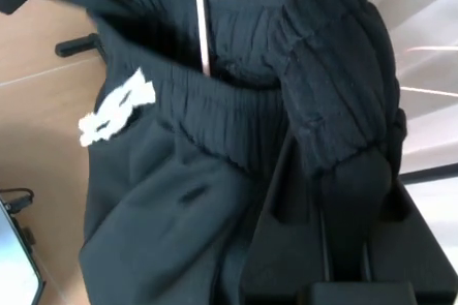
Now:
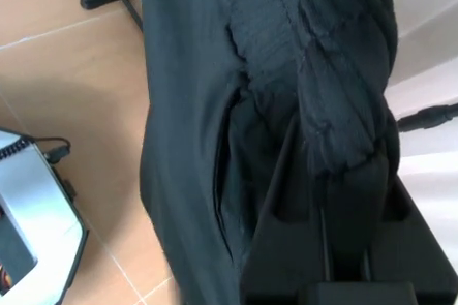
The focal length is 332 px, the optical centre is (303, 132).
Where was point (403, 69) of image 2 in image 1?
hidden
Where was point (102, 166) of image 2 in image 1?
[66, 212]
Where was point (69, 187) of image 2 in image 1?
[28, 236]
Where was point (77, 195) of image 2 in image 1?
[36, 243]
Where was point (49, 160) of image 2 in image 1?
[9, 211]
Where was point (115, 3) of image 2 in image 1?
[89, 51]
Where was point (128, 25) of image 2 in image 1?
[102, 72]
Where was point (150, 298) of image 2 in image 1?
out of view
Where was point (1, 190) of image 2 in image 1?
out of view
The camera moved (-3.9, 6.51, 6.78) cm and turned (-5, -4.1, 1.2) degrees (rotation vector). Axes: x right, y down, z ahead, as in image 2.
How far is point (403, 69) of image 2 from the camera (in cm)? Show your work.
Same point in image 1: hidden, so can't triangulate
Estimated depth ~ 94.0 cm
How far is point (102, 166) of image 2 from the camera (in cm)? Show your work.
Same point in image 1: (66, 212)
Lens distortion: too large to triangulate
Estimated depth ~ 99.5 cm
